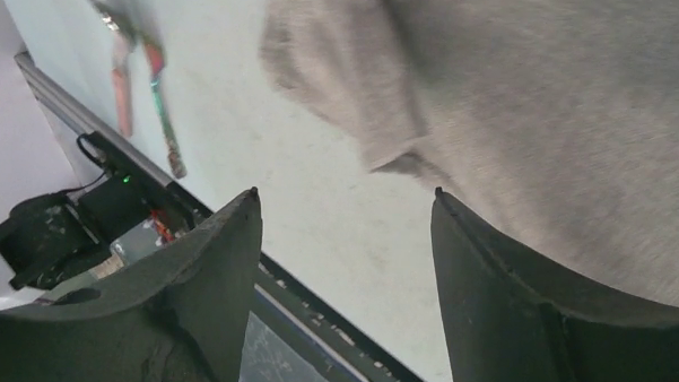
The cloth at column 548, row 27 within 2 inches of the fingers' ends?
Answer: no
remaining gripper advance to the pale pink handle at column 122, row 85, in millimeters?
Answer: 227
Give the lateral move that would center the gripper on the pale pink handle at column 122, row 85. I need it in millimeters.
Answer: left 199
